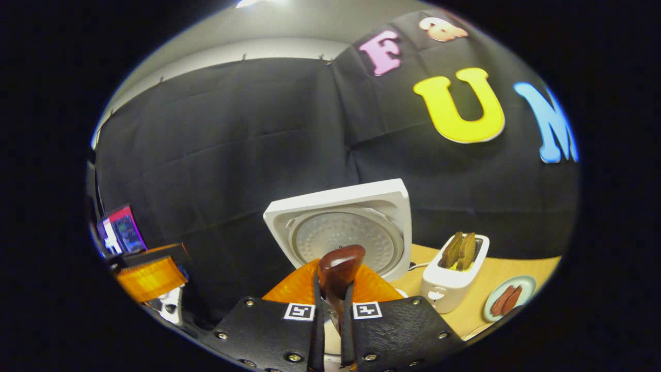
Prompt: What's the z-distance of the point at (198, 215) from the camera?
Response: 0.616 m

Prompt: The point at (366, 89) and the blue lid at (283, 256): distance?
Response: I'd need a view that shows the blue lid, and this one doesn't.

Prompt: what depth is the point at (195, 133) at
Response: 0.567 m

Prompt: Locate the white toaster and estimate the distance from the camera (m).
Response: (453, 276), 0.219 m

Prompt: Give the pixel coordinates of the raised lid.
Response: (351, 227)

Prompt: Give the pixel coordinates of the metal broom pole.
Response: I can't spot any metal broom pole.

